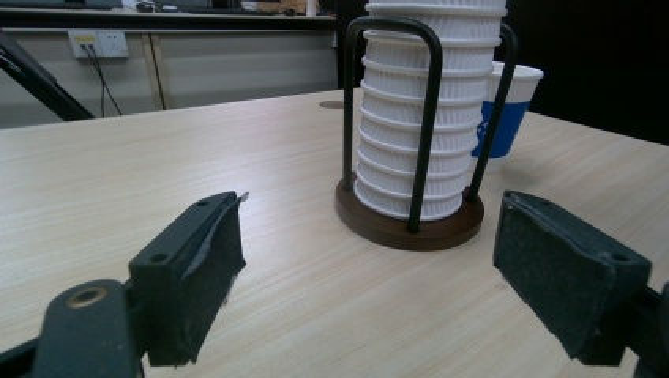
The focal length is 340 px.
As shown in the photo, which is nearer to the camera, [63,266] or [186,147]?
[63,266]

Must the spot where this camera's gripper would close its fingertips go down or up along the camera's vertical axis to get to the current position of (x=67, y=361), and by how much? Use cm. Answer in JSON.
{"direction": "down", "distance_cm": 1.7}

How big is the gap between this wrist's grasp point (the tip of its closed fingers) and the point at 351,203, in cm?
12.5

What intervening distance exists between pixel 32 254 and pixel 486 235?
0.280 metres

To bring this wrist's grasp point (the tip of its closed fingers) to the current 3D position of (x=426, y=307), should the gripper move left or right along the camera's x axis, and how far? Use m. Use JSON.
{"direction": "right", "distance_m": 0.037}

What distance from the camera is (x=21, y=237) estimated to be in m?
0.210

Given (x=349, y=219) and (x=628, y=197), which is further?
(x=628, y=197)

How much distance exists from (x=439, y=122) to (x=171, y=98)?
1542 mm

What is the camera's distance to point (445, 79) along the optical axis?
7.12 inches

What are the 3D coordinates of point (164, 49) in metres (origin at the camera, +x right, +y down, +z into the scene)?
(-0.695, -0.572, 1.389)

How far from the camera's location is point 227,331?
156 millimetres

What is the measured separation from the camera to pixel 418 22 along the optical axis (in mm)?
163

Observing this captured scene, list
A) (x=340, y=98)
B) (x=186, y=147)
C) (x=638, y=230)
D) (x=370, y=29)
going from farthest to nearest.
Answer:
(x=340, y=98) > (x=186, y=147) > (x=638, y=230) > (x=370, y=29)

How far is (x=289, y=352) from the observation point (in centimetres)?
14.8

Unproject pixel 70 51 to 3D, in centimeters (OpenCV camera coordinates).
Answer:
(-94.9, -49.6, 121.6)

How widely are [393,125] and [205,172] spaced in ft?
0.596

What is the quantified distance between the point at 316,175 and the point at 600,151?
1.084 feet

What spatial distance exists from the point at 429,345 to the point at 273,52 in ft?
5.618

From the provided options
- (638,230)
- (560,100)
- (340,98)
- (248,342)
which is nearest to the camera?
(248,342)

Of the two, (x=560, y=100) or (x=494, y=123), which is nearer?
(x=494, y=123)

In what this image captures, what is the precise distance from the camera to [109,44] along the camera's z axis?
49.39 inches

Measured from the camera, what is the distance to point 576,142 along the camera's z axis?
0.412 m

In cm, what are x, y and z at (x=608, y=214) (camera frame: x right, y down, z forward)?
(21.1, 2.0, 26.2)

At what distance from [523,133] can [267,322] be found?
41.0 cm

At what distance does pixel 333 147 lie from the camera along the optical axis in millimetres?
366

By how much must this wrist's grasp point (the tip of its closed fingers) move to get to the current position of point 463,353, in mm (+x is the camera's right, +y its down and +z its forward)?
(47, 65, 36)

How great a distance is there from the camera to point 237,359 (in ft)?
0.470
